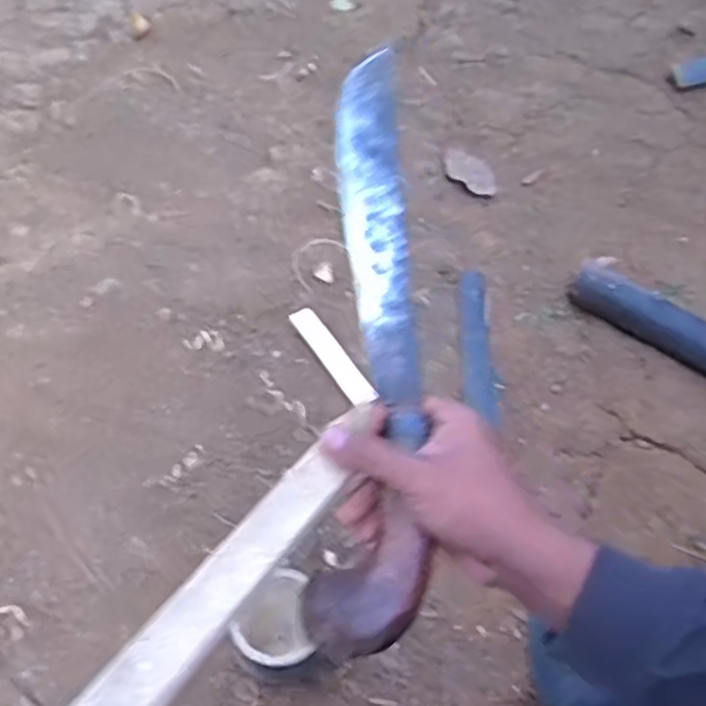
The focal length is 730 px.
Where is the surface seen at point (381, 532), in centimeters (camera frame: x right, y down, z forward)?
(1.6, 10.1, 41.5)

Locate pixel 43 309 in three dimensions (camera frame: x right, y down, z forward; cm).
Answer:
(-40.2, -5.6, 95.1)

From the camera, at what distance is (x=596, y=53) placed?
121.3cm

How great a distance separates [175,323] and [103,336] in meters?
0.092

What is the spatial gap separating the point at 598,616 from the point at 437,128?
919mm

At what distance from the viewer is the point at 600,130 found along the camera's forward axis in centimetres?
114.4

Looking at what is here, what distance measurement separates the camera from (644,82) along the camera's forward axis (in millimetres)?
1179

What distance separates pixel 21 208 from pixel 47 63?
337 millimetres

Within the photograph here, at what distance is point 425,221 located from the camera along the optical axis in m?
1.062

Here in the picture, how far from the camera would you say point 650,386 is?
89.2 cm

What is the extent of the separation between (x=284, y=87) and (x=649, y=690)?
106.8 cm

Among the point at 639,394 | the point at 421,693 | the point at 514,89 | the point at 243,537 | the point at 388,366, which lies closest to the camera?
the point at 243,537

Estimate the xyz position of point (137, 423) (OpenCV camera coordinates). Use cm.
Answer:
(-25.7, 8.4, 87.3)

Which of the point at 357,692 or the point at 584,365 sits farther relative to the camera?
the point at 584,365

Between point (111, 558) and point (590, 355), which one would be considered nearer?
point (111, 558)

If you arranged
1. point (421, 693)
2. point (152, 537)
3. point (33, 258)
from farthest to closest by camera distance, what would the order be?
point (33, 258), point (152, 537), point (421, 693)

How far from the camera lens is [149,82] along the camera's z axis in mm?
1217

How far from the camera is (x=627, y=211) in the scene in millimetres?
1053

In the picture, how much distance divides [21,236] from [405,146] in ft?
1.878

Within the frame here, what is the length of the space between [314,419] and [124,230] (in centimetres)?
40.1

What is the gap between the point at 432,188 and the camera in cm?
109.6

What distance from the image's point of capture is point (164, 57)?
49.49 inches

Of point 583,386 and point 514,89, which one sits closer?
point 583,386
